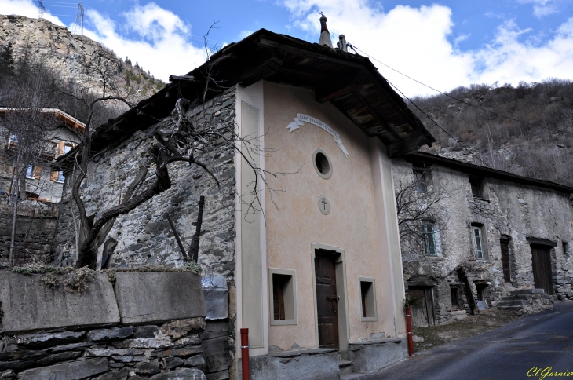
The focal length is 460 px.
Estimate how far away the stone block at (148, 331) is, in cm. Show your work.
Endpoints: (134, 332), (158, 330)
Actual size ≈ 24.4 cm
Size in pixels = √((158 − 134)² + (332 − 330)²) = 24 px
Distance = focal length × actual size ÷ size in pixels = 460 × 24.4 ÷ 24 = 467.7 cm
